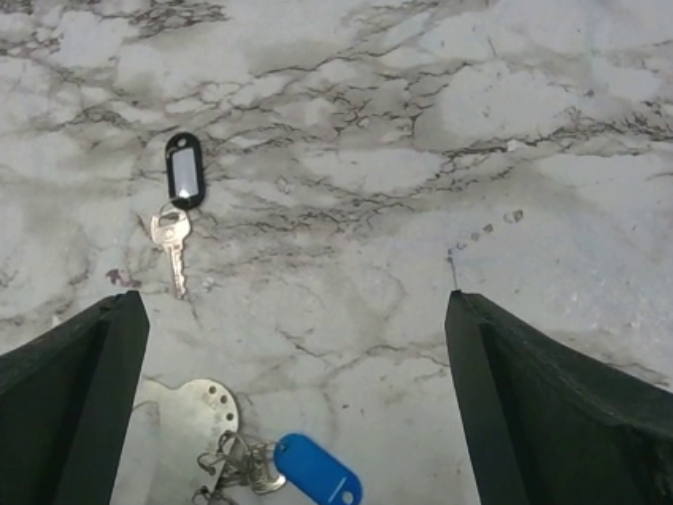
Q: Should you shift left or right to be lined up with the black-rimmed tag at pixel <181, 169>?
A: left
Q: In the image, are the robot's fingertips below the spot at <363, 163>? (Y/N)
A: Y
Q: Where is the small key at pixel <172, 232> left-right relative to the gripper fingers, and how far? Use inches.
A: 3.0 in to the left
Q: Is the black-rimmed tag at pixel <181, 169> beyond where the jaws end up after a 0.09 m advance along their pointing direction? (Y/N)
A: Y
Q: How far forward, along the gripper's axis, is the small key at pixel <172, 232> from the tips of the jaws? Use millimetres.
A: 150 mm
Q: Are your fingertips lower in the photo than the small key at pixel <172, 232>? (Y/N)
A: Y
